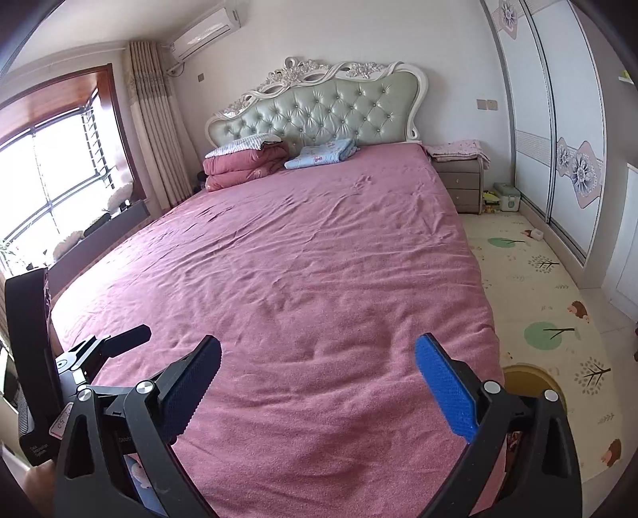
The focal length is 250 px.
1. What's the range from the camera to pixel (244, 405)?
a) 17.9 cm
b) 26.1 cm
b) 26.1 cm
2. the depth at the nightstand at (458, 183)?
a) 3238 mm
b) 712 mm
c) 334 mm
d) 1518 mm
d) 1518 mm
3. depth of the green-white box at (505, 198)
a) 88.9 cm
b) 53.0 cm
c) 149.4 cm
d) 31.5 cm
c) 149.4 cm
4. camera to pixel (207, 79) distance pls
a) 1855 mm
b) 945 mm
a) 1855 mm
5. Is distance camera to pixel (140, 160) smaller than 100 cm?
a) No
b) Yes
a) No
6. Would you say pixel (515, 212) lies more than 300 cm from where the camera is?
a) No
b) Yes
a) No
